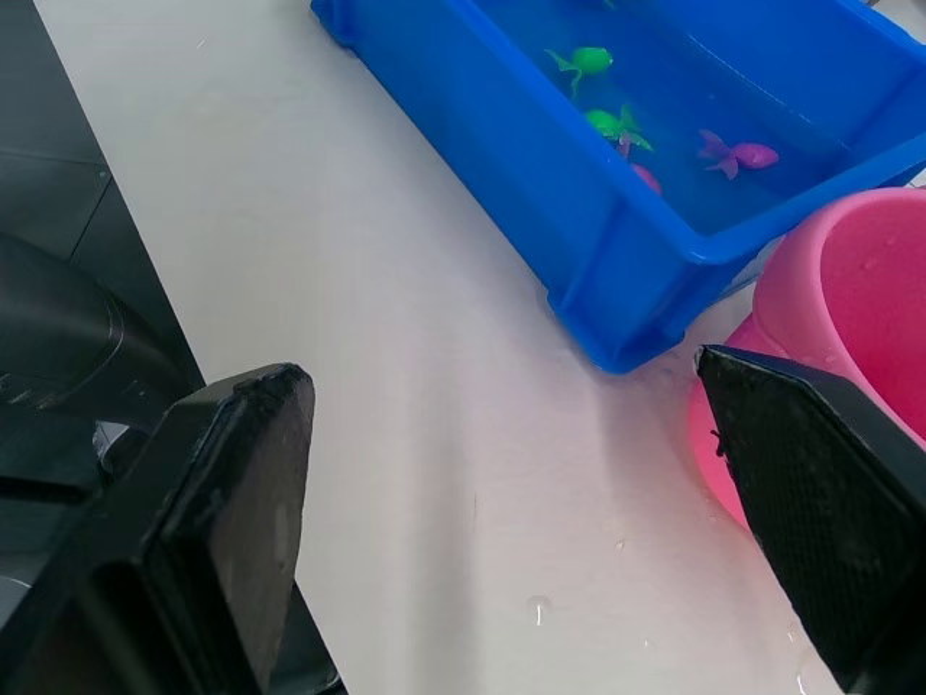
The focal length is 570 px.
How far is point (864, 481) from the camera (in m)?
0.06
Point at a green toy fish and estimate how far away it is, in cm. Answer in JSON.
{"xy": [589, 61], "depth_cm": 32.2}
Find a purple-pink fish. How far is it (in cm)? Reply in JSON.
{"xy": [750, 155], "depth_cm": 30.1}
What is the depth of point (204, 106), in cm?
30.3
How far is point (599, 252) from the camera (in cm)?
21.1
